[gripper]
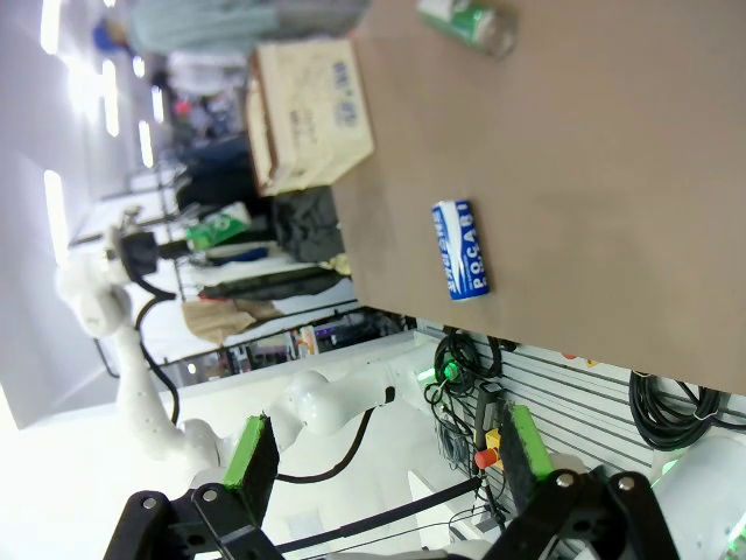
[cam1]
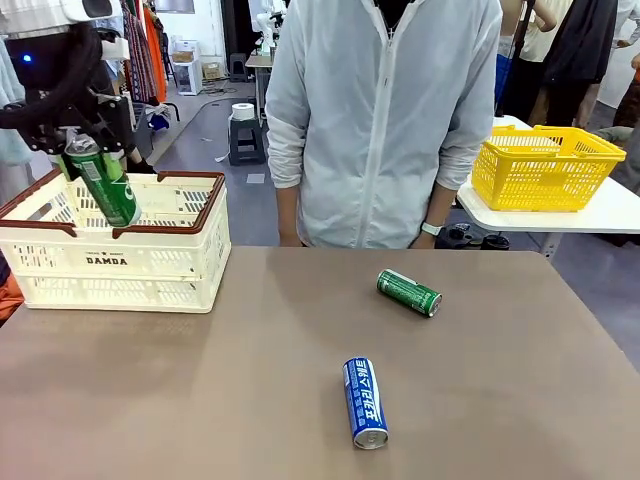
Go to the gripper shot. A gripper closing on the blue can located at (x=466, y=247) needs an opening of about 5 centimeters.
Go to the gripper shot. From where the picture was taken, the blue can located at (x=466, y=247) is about 54 centimeters away.
